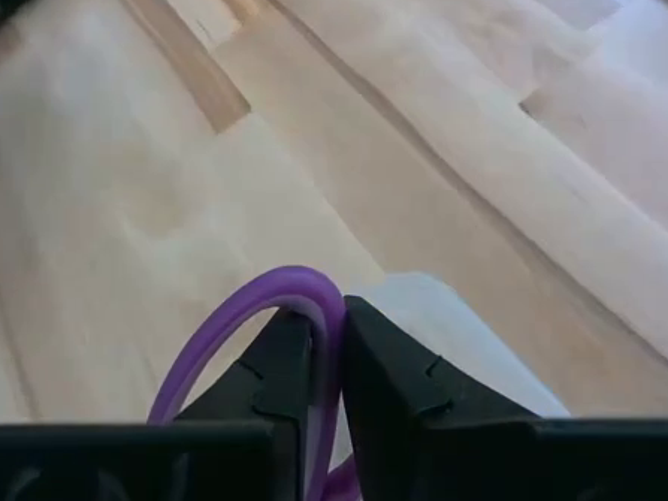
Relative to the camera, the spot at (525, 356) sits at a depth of 17.8 cm.
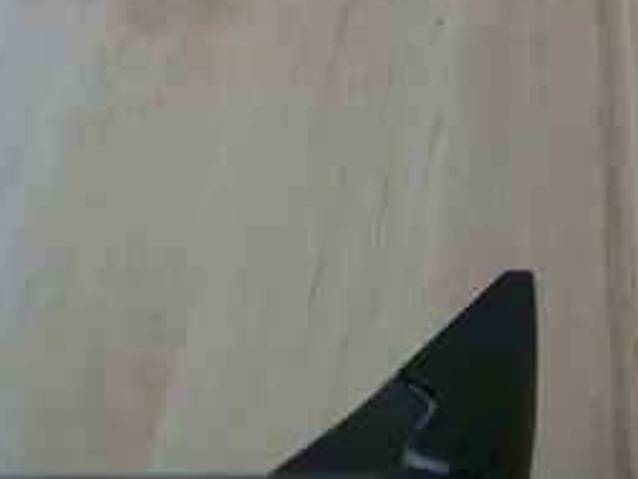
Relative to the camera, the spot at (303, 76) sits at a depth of 18.2 cm.
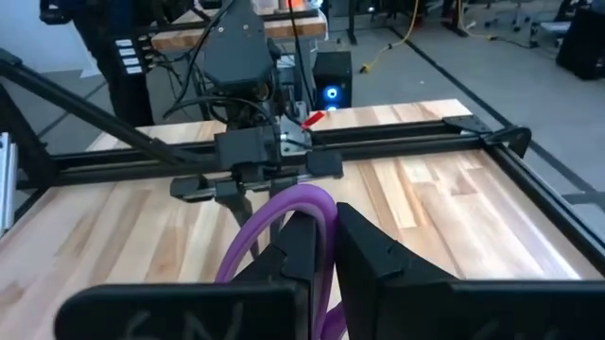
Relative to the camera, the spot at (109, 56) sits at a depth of 149.8 cm.
